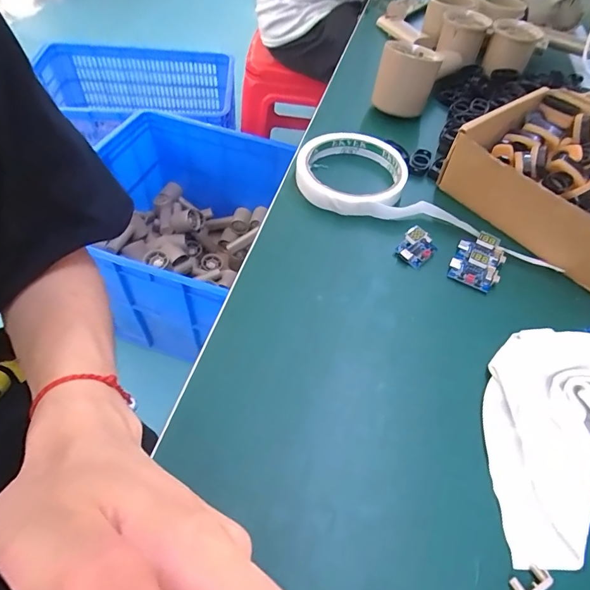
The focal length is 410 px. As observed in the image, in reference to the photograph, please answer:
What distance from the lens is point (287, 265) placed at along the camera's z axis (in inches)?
11.60

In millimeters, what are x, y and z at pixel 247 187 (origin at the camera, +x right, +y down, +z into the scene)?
(-124, -285, 1076)

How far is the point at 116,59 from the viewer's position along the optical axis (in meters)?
1.29

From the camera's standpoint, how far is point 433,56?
0.38m

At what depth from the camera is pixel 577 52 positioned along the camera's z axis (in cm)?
48.6

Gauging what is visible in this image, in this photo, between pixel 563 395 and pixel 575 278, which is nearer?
pixel 563 395

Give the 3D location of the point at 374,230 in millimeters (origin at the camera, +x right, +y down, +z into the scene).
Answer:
(63, -51, 321)

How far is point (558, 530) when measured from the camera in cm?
19.8

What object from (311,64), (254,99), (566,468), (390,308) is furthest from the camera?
(254,99)

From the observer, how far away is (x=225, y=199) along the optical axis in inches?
44.56

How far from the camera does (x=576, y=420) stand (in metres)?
0.22

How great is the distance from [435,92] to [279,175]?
598mm

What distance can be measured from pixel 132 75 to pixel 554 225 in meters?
1.45

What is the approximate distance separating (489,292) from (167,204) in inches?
39.52

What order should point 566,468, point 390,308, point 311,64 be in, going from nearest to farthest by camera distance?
point 566,468, point 390,308, point 311,64

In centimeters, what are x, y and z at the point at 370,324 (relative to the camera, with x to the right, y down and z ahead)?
(4.9, 1.8, 26.7)

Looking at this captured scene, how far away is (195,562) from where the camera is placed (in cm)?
12.3

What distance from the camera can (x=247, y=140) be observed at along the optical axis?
3.249ft

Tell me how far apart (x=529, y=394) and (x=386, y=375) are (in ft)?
0.26

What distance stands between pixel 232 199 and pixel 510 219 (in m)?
0.91

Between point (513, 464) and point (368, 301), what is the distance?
12.1 cm

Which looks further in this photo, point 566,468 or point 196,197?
point 196,197

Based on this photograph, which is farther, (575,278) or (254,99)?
(254,99)
